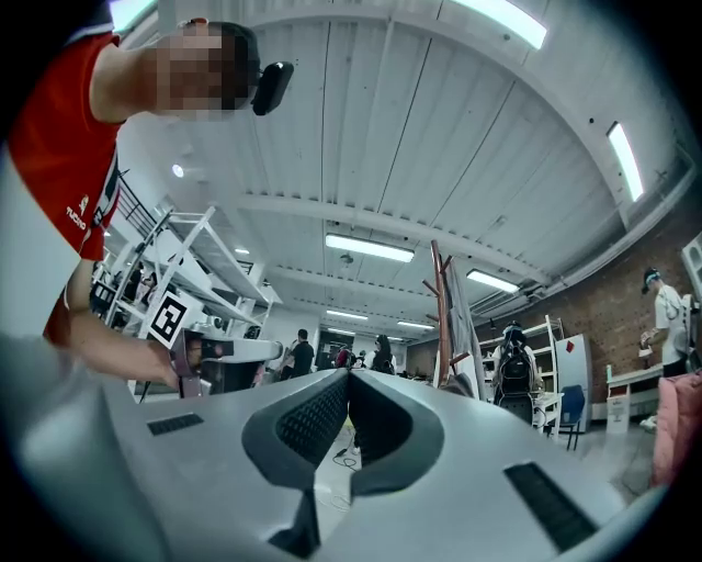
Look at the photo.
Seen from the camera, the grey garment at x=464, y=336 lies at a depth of 1.7 ft.
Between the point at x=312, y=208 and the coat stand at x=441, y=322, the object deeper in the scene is the point at x=312, y=208.
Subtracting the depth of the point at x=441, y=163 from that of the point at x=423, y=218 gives 2.1 ft.
